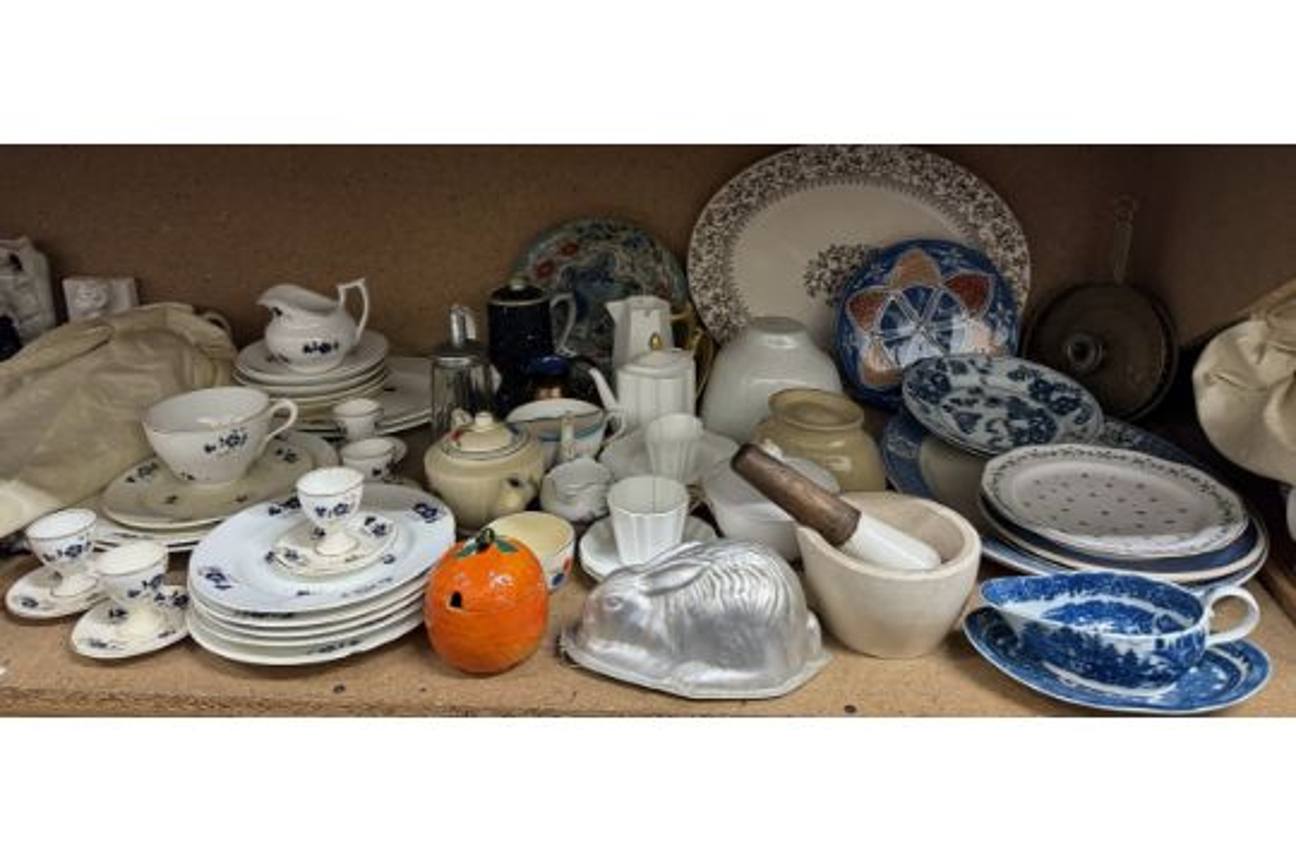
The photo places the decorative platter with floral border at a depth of 1.68 m.
